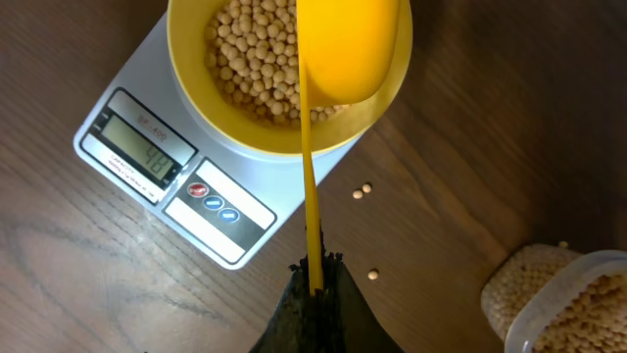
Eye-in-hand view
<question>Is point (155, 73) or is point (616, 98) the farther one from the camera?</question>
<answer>point (616, 98)</answer>
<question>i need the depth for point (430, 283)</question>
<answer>27.2cm</answer>
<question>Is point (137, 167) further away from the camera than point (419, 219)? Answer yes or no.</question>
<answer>no</answer>
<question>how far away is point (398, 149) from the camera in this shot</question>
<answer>25.2cm</answer>
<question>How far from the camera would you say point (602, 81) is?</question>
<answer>25.3cm</answer>
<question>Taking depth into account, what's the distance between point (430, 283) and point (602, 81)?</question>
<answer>21.4cm</answer>
